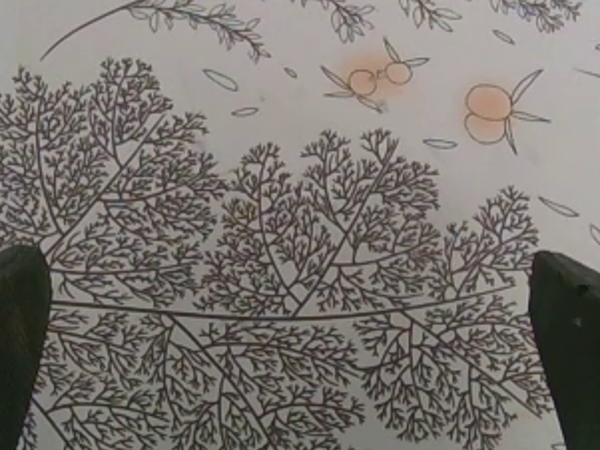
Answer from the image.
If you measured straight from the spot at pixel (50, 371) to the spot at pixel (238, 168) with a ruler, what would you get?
59 mm
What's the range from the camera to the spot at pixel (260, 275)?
173 mm
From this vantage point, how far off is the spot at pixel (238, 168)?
177 mm
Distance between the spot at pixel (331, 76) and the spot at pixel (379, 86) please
12 mm
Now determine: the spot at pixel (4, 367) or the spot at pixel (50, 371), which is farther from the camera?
The spot at pixel (50, 371)
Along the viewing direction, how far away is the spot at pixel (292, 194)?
177 mm
